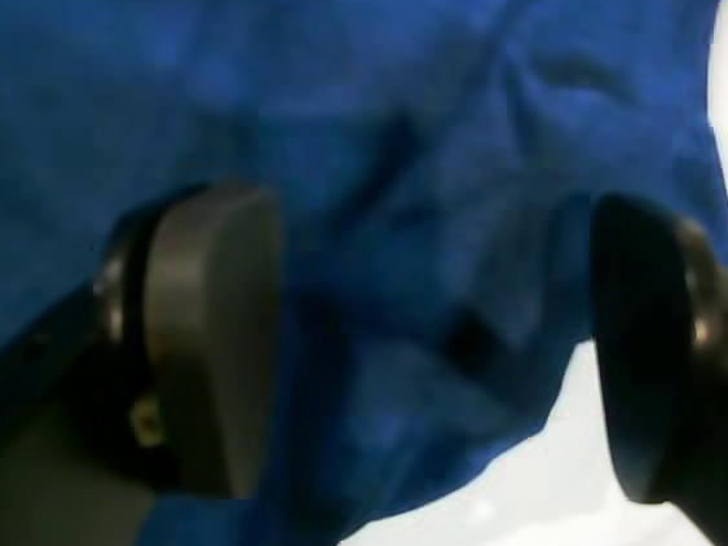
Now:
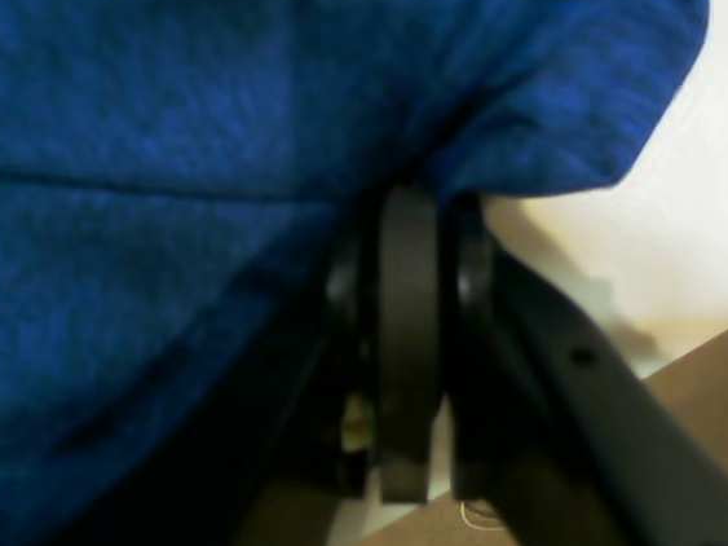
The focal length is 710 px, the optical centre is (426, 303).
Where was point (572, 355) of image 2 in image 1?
on the gripper
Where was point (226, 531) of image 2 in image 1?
on the gripper
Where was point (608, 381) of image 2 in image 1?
on the gripper
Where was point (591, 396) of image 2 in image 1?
on the gripper
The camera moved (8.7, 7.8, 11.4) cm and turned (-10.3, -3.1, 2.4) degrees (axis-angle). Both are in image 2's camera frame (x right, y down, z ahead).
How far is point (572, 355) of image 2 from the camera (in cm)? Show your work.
Same point in image 1: it moves with the camera, so can't triangulate
Depth ≈ 8.3 cm
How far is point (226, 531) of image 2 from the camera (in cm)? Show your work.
Same point in image 1: it moves with the camera, so can't triangulate
Depth ≈ 5.9 cm
